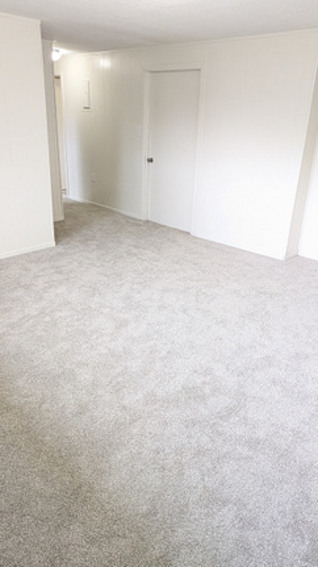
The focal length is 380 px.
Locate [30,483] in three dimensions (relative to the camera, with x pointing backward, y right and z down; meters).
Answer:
(-1.68, -0.54, 0.83)

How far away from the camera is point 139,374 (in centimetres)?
236

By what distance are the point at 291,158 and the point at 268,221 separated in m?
0.70

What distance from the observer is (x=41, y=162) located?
3991mm

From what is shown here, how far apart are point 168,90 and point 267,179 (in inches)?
70.7

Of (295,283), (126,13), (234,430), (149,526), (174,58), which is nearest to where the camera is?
(149,526)

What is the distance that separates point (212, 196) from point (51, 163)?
2203mm

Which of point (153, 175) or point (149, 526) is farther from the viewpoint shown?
point (153, 175)

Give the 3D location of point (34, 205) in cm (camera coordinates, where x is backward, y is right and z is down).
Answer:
(-410, -133, -85)

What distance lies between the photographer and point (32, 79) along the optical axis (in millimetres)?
3632

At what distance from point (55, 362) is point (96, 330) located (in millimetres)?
427

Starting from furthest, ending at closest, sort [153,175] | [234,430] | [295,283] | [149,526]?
[153,175] > [295,283] > [234,430] > [149,526]

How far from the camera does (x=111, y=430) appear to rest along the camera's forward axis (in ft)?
6.40

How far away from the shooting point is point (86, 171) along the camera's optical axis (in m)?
6.19

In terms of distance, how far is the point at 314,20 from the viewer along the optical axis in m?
2.99

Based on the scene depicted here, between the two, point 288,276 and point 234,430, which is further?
point 288,276

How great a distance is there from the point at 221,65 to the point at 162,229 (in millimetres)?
2083

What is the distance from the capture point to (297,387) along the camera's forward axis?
230cm

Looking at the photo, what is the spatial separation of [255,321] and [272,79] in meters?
2.45

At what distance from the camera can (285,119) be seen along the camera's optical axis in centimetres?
368

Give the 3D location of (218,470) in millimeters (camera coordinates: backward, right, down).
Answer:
(-1768, 269, 825)

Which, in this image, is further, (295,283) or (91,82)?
(91,82)

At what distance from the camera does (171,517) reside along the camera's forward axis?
1.56 meters
